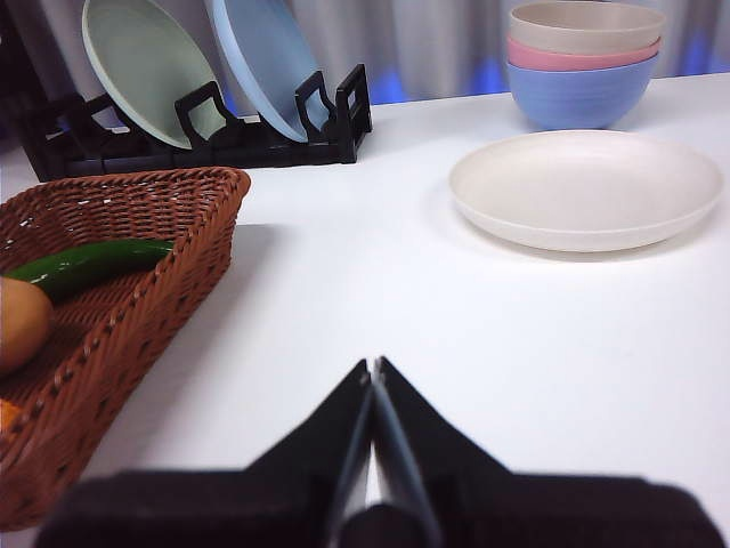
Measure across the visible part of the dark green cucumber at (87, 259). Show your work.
Actual size ≈ 2.8 cm
Opposite edges: (83, 246), (96, 283)
Size in pixels = √((96 − 83)² + (283 − 246)²) = 39 px
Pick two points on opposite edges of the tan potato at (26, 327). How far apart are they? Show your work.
Actual size ≈ 4.6 cm
Opposite edges: (26, 282), (26, 362)
Size in pixels = 362 − 282 = 80 px
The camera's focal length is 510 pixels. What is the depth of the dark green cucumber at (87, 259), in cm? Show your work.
Distance from the camera = focal length × actual size ÷ size in pixels = 510 × 2.8 ÷ 39 = 36.6 cm
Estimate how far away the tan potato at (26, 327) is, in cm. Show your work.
Distance from the camera = focal length × actual size ÷ size in pixels = 510 × 4.6 ÷ 80 = 29.3 cm
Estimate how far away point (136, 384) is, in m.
0.294
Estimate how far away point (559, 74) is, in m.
0.499
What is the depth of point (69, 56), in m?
0.796
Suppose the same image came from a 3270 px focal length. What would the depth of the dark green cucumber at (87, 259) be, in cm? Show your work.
Distance from the camera = focal length × actual size ÷ size in pixels = 3270 × 2.8 ÷ 39 = 234.8 cm
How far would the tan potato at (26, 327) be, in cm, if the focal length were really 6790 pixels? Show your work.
Distance from the camera = focal length × actual size ÷ size in pixels = 6790 × 4.6 ÷ 80 = 390.4 cm
